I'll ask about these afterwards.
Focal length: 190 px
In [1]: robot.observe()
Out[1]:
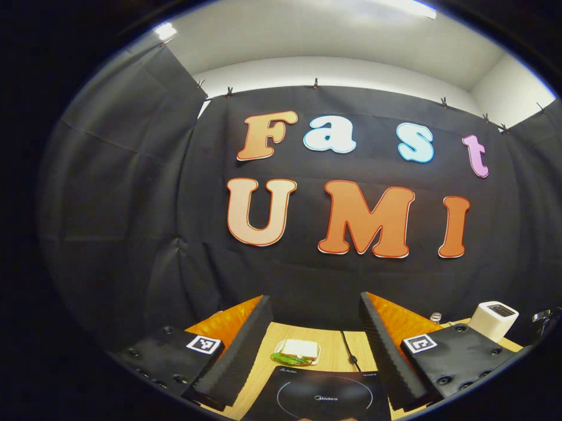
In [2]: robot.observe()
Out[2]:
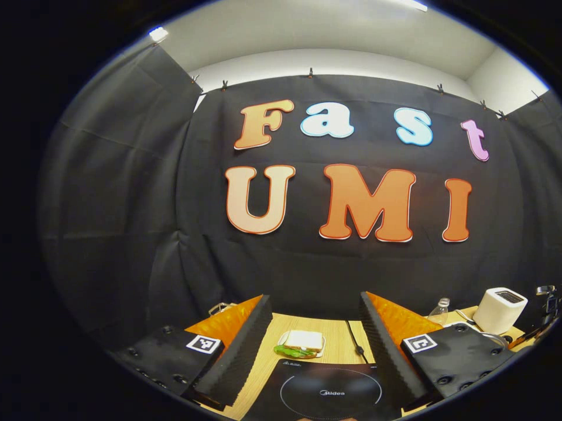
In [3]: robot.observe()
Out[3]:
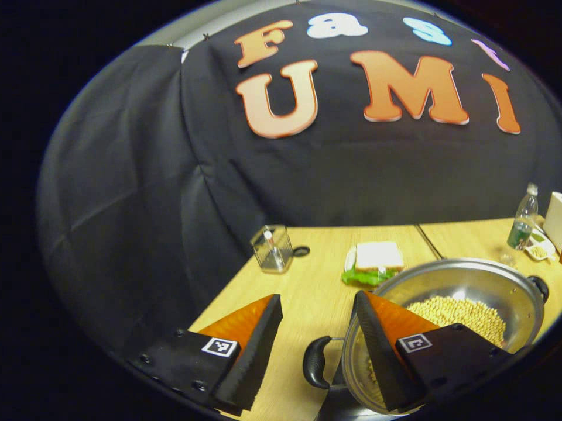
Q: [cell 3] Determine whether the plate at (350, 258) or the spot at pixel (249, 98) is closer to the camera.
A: The plate at (350, 258).
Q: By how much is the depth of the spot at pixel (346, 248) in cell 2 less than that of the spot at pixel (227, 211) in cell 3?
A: 0.147 metres.
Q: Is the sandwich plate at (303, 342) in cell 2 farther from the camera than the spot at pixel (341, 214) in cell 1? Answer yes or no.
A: No.
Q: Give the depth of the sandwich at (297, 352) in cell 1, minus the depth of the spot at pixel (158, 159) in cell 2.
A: -0.255 metres.
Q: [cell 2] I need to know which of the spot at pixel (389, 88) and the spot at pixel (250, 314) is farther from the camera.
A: The spot at pixel (389, 88).
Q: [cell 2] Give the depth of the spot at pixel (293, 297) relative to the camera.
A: 0.701 metres.
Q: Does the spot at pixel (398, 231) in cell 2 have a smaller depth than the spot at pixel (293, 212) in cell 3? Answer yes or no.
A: Yes.
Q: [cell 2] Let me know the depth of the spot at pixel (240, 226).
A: 0.769 metres.
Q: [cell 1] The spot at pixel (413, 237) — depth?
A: 0.555 metres.
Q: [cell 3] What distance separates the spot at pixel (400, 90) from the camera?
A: 0.352 metres.
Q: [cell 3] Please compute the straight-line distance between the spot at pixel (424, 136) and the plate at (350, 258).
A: 0.472 metres.
